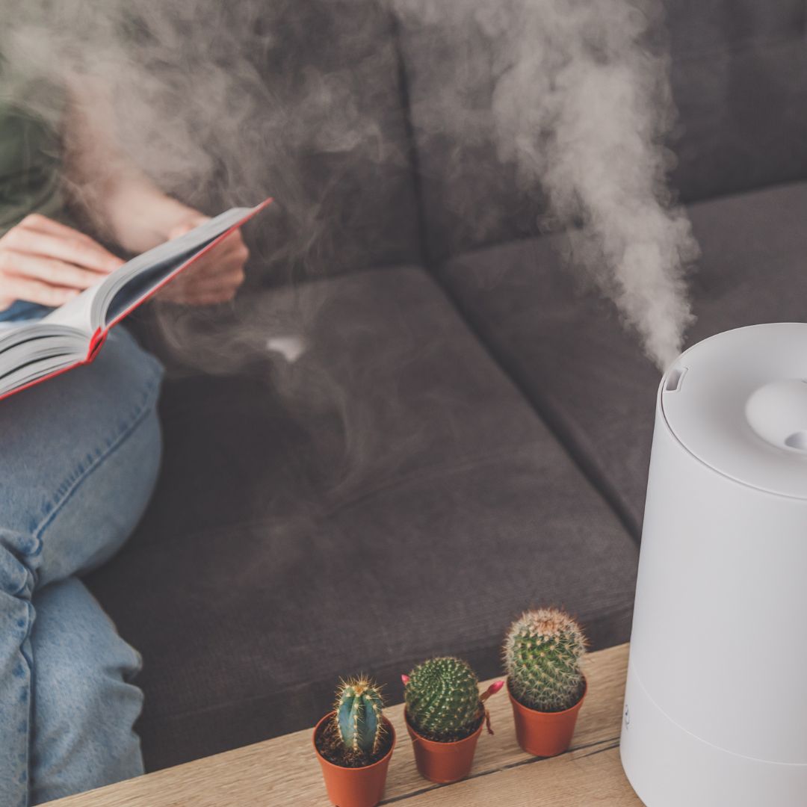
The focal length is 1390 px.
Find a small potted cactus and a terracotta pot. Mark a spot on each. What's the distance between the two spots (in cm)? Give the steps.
Small potted cactus: at (545, 679), depth: about 104.1 cm
Terracotta pot: at (545, 727), depth: about 106.3 cm
Gap across the image: about 4.1 cm
Depth gap = 106.3 - 104.1 = 2.2 cm
Straight-line distance = sqrt(gap across the image^2 + depth gap^2) = sqrt(4.1^2 + 2.2^2) = 4.7 cm
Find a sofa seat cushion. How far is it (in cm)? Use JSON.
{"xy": [346, 518], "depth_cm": 147.1}
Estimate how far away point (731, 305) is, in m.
1.759
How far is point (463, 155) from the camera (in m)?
1.931
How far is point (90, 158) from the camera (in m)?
1.729
